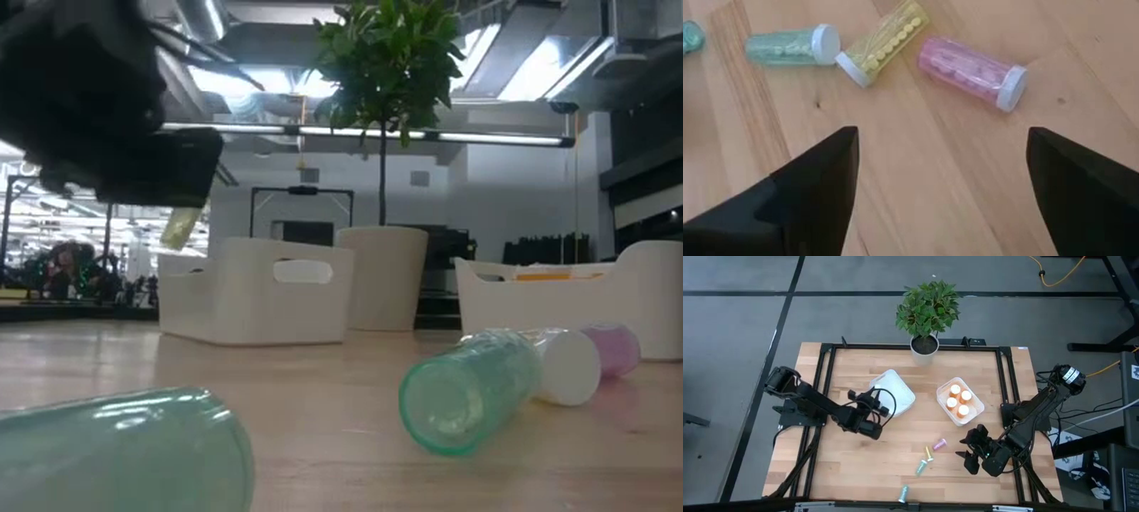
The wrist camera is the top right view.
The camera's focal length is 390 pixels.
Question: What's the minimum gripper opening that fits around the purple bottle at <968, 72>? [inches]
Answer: The estimated width of the purple bottle at <968, 72> is 0.9 in.

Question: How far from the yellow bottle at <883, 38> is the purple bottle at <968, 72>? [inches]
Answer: The purple bottle at <968, 72> and the yellow bottle at <883, 38> are 2.5 in apart.

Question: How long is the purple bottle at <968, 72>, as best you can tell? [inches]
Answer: Measured end to end, the purple bottle at <968, 72> is approximately 2.5 in.

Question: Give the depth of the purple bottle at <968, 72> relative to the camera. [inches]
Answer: Seen from the camera, the purple bottle at <968, 72> lies at a depth of 8.8 in.

